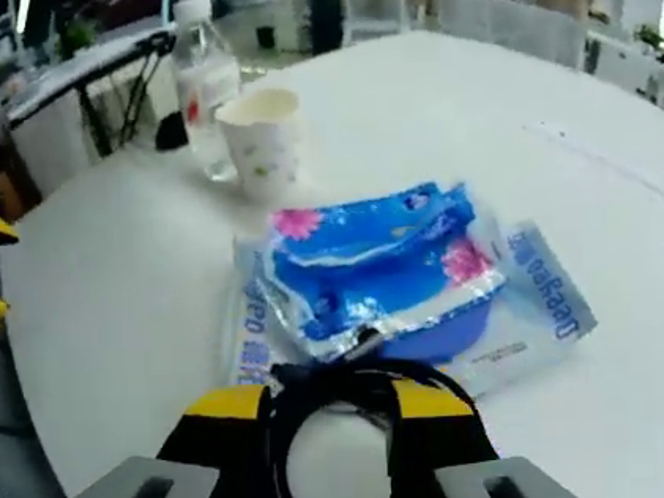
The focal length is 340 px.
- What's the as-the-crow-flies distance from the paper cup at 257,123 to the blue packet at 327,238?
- Estimated: 93 mm.
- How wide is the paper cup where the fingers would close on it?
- Around 54 mm, I'd say.
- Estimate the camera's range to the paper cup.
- Close to 221 mm.
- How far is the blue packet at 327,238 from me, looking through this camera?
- It's about 214 mm away.
